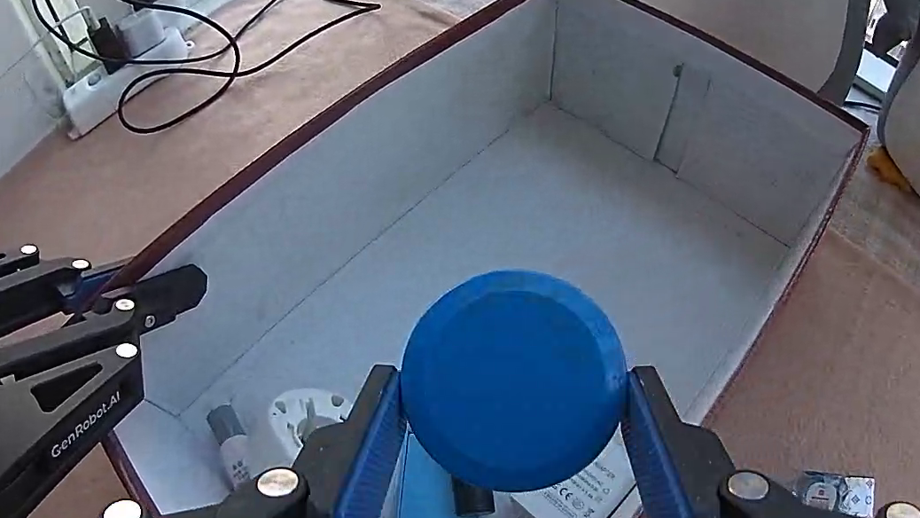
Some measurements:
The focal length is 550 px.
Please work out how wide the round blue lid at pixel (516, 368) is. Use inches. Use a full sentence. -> For the round blue lid at pixel (516, 368), the width is 1.8 in.
